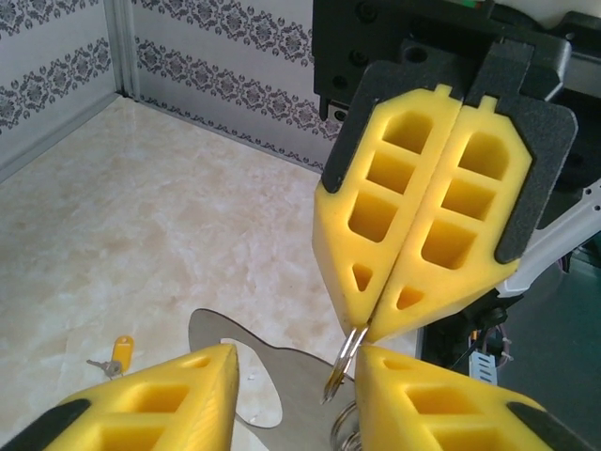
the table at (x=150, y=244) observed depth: 57 cm
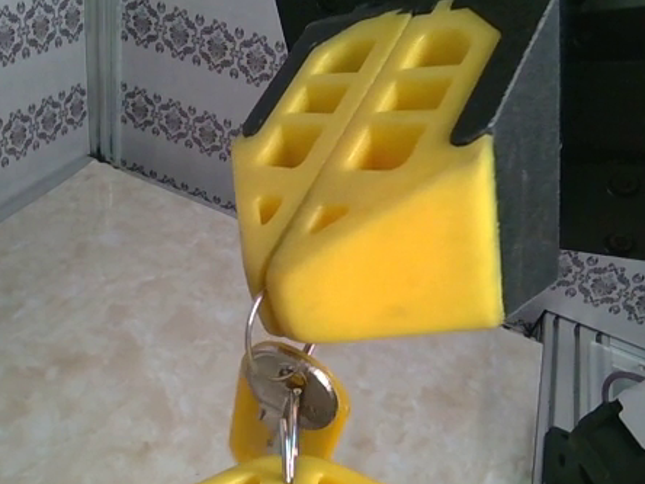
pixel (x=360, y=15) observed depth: 12 cm
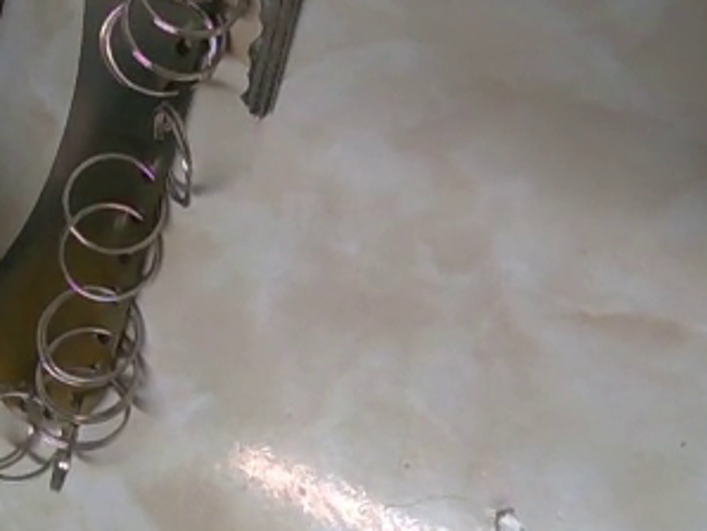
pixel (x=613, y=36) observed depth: 17 cm
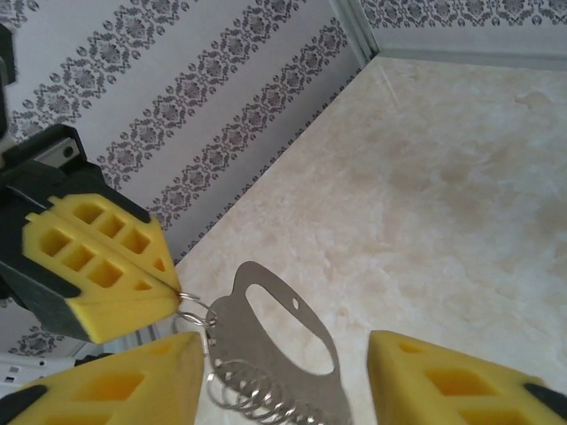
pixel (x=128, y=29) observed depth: 58 cm
